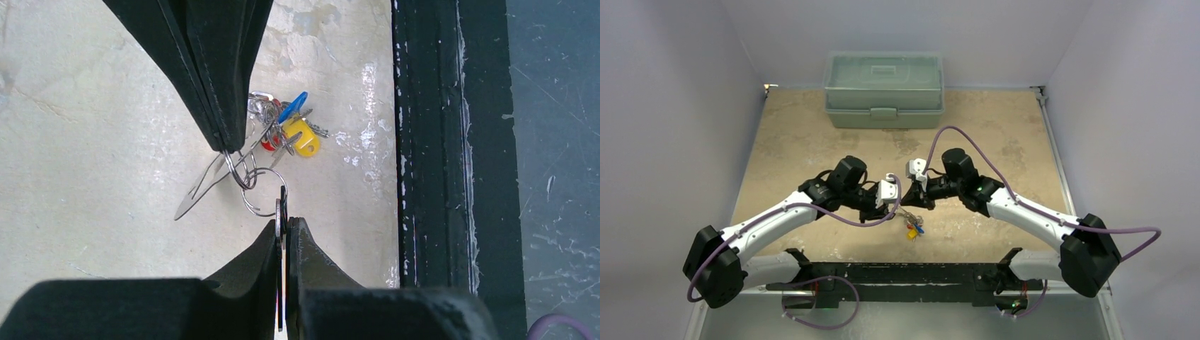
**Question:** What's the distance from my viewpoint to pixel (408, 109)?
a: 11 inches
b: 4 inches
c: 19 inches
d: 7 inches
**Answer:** a

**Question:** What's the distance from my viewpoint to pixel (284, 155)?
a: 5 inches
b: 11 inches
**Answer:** b

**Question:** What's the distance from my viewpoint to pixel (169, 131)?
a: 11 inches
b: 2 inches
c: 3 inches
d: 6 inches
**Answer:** a

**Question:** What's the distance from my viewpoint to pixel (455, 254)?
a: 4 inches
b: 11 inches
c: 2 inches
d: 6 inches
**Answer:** b

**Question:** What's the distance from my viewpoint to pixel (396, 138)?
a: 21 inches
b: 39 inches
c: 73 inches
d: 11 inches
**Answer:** d

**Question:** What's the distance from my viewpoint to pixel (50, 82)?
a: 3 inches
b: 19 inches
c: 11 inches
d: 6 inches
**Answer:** c

